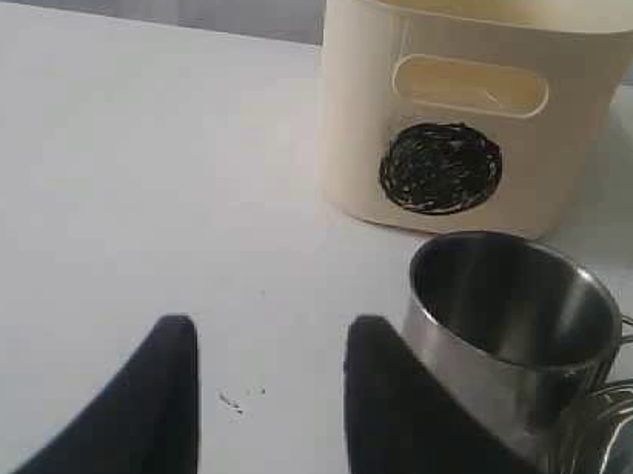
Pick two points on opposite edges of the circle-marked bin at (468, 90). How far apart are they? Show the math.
Actual size ≈ 15.3 cm
Edges: (323, 57), (612, 92)
Size in the image = √((612 - 323)² + (92 - 57)²) = 291 px
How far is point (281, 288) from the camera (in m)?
0.405
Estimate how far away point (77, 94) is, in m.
0.594
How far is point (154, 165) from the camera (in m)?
0.510
